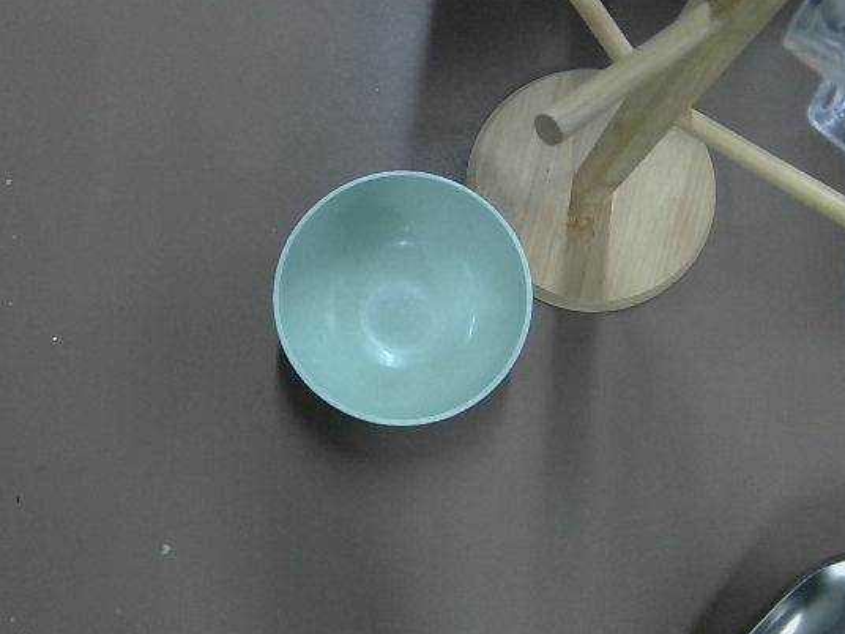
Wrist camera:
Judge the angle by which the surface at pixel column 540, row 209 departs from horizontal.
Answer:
~1 deg.
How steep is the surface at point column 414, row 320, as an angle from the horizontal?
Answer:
~2 deg.
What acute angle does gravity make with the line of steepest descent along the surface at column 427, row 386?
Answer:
~38 deg.
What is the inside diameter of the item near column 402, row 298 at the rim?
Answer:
~12.5 centimetres.
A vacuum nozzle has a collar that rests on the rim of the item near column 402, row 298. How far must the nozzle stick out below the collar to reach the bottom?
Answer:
~4.6 centimetres.
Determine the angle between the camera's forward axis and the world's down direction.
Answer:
~8 deg.
